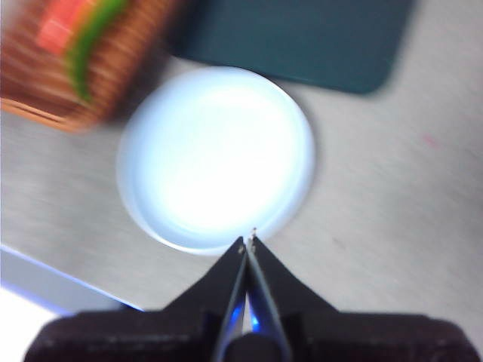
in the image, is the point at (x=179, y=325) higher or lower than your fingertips lower
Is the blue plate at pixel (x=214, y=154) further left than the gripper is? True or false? true
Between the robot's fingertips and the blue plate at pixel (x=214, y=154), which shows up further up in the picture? the blue plate at pixel (x=214, y=154)
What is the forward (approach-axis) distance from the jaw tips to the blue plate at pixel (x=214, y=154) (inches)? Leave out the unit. 10.1
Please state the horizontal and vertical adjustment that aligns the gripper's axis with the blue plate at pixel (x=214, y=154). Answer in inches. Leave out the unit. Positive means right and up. [-1.4, -1.5]
